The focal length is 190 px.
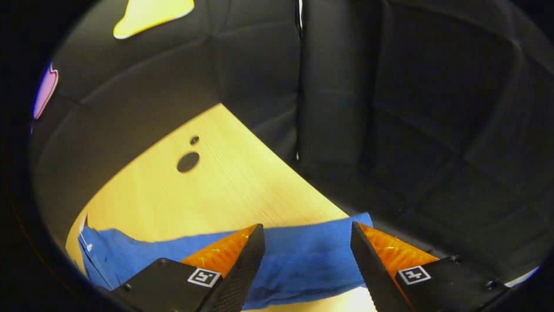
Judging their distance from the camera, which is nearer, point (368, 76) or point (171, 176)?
point (171, 176)

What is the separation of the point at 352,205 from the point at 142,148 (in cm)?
71.1

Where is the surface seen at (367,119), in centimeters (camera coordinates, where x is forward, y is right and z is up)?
(46.6, 25.0, 11.6)

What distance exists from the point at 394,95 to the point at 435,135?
0.481ft

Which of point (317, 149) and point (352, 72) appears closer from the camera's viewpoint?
point (352, 72)

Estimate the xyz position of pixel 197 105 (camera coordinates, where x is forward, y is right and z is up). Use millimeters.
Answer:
(432, -205, 143)

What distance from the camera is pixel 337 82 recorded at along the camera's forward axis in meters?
0.44

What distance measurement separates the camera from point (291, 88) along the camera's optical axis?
0.56 m

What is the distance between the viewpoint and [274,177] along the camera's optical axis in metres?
0.28

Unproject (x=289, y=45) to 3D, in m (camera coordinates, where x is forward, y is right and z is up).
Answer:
(0.435, 0.023, 0.348)

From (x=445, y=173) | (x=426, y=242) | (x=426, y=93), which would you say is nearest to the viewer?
(x=426, y=93)

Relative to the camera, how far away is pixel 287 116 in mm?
628

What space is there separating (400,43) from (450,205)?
52.2cm

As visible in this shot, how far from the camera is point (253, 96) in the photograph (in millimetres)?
517

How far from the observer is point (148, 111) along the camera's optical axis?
360mm

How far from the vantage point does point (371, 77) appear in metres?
0.38

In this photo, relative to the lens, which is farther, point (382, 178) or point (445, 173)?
point (382, 178)

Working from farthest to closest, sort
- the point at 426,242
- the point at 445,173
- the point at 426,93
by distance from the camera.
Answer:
the point at 426,242, the point at 445,173, the point at 426,93

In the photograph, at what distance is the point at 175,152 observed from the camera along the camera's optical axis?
355 millimetres

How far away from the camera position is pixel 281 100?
575mm

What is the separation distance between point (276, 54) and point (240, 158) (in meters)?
0.35

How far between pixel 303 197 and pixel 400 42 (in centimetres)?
39.2

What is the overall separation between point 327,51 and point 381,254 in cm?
47.7
